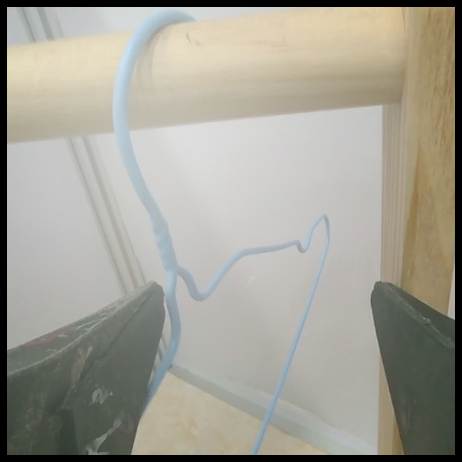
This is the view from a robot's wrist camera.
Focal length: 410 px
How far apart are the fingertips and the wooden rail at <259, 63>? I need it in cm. 7.8 centimetres
